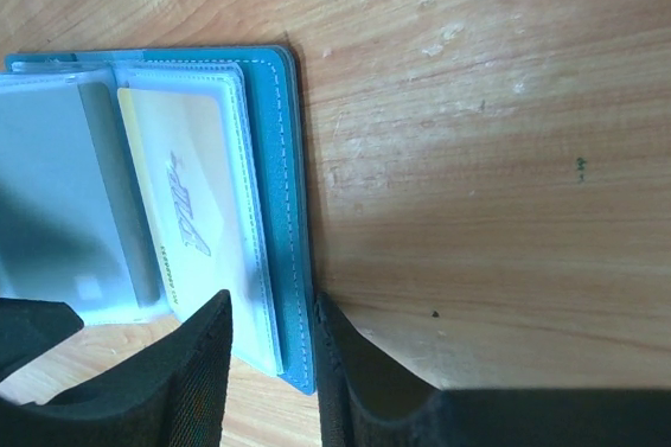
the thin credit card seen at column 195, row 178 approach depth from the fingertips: 28 mm
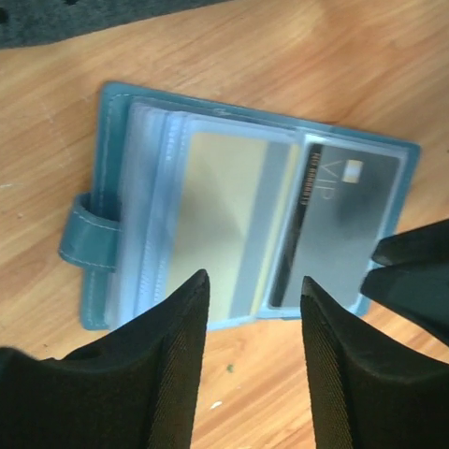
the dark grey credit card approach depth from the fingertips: 52 mm
